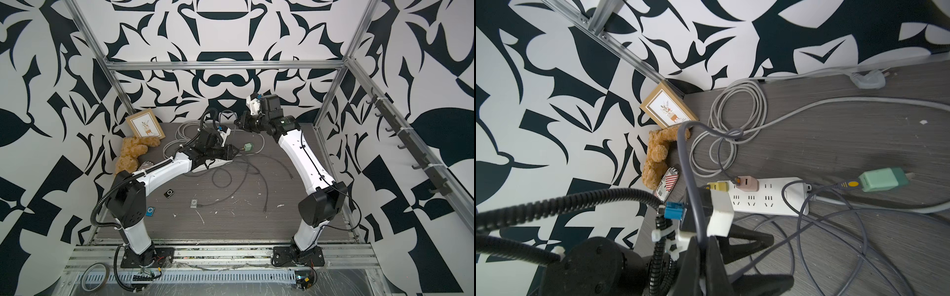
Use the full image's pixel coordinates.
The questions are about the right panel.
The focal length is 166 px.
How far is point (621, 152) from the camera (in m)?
0.69
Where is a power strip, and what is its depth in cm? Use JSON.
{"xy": [765, 202], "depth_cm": 37.9}
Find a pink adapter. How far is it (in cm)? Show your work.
Location: (746, 184)
Edges: (736, 183), (758, 183)
Span in pixels = 758 − 736 = 22 px
Actual span ≈ 5.2 cm
Distance from the camera = focal length × actual span ÷ span in pixels = 166 × 5.2 ÷ 22 = 39.2 cm
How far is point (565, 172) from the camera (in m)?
0.57
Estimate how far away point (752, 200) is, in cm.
40.1
